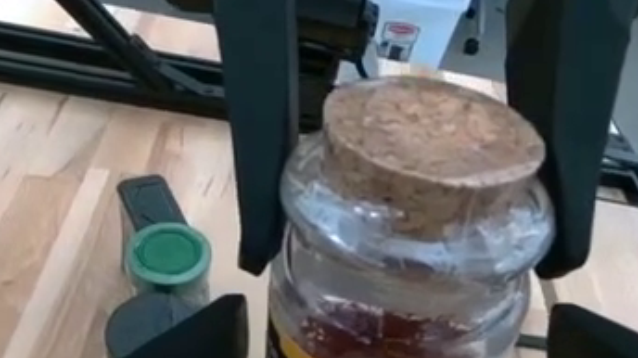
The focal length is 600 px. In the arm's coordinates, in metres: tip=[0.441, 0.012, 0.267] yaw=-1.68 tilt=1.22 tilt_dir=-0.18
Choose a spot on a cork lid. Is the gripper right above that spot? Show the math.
Cork lid: pixel (436, 153)
Spot straight below the gripper: (403, 325)
Gap right in the image: about -0.007 m (measured in the arm's xy plane; from this camera angle, the point appears right of the landing spot)
Gap up in the image: about -0.006 m (measured in the arm's xy plane; from this camera angle, the point appears above the landing spot)
Image right, in the arm's axes = (cos(yaw), sin(yaw)) = (cos(-1.68), sin(-1.68)) = (-0.109, -0.994)
Image up, in the arm's axes = (-sin(yaw), cos(yaw)) = (0.994, -0.109)
Move = gap right * image right + gap up * image up = -0.007 * (-0.109, -0.994) + (-0.006) * (0.994, -0.109) = (-0.005, 0.008) m
Target = tip + move = (0.441, 0.012) + (-0.005, 0.008) = (0.436, 0.020) m
Length of the move = sqrt((-0.005)^2 + 0.008^2) = 0.009 m
Lined up (within 0.02 m)? 0.009 < 0.02, so yes
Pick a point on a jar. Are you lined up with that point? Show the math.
Jar: pixel (414, 199)
Spot straight below the gripper: (403, 325)
Gap right in the image: about -0.011 m
Gap up in the image: about -0.013 m (measured in the arm's xy plane; from this camera angle, the point appears above the landing spot)
Image right, in the arm's axes = (cos(yaw), sin(yaw)) = (cos(-1.68), sin(-1.68)) = (-0.109, -0.994)
Image up, in the arm's axes = (-sin(yaw), cos(yaw)) = (0.994, -0.109)
Move = gap right * image right + gap up * image up = -0.011 * (-0.109, -0.994) + (-0.013) * (0.994, -0.109) = (-0.012, 0.012) m
Target = tip + move = (0.441, 0.012) + (-0.012, 0.012) = (0.429, 0.024) m
Length of the move = sqrt((-0.012)^2 + 0.012^2) = 0.017 m
Lined up (within 0.02 m)? 0.017 < 0.02, so yes
